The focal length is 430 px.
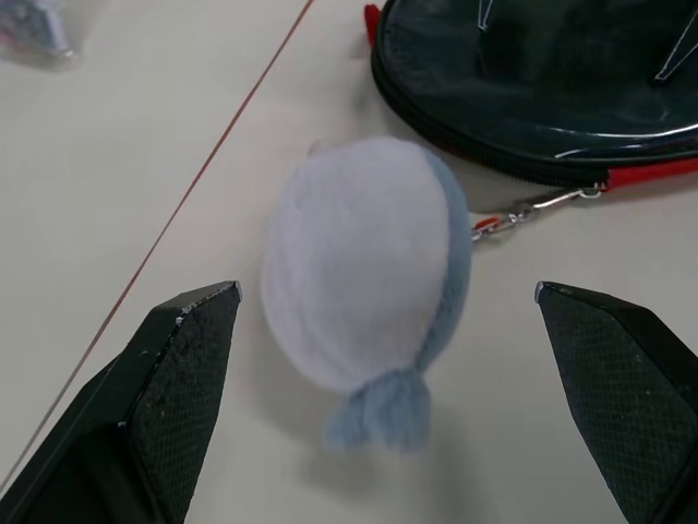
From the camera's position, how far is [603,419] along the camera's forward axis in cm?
7.5

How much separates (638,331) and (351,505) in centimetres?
9.7

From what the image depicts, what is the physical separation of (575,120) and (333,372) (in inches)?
5.27

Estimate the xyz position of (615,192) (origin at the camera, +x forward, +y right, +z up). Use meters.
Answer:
(0.161, 0.102, 0.027)

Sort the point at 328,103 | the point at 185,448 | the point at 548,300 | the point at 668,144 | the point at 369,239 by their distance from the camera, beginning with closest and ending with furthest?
the point at 185,448
the point at 548,300
the point at 369,239
the point at 668,144
the point at 328,103

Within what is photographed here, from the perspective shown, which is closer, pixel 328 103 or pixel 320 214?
pixel 320 214

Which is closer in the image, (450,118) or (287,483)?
(287,483)

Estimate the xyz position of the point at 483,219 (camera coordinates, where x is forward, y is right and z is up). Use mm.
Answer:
(166, 53, 17)

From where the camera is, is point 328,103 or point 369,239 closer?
point 369,239

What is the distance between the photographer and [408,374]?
114 millimetres

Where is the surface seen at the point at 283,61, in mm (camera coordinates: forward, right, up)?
(238, -36, 113)

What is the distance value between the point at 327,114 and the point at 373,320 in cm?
13.1

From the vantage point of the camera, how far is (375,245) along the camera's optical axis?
0.390ft

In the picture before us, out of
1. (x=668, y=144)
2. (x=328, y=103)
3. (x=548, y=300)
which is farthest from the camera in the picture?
(x=328, y=103)

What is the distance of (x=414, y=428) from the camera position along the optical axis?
119 millimetres

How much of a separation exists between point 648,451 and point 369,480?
0.085 meters

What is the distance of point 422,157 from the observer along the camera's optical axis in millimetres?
136

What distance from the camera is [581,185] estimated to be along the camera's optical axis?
16.1cm

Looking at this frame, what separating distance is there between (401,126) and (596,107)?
78 millimetres

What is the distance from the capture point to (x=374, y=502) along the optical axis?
0.418 ft

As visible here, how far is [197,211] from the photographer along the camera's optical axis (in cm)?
20.5

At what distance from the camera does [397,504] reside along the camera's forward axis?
12.6 cm

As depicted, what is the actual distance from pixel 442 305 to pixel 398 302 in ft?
0.038
